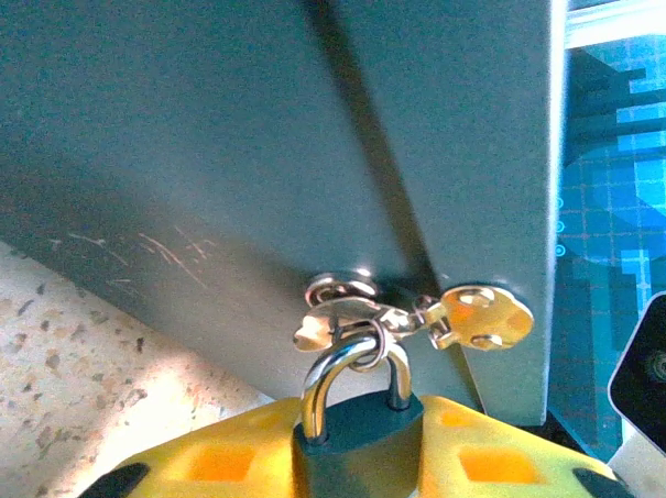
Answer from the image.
Prompt: What lateral offset do the fingertips have to make up to be aligned with the box near x=220, y=132, in millimetres? Number only. Use signs: + is right.
Response: -16

Prompt: Find how much the box near x=220, y=132 is above or below the end effector axis, per the wrist camera. [millimetres] Number only. Positive means up.
Response: 64

Prompt: Figure out the distance from the fingertips to the padlock near x=358, y=434. [millimetres] Number only.
Response: 18

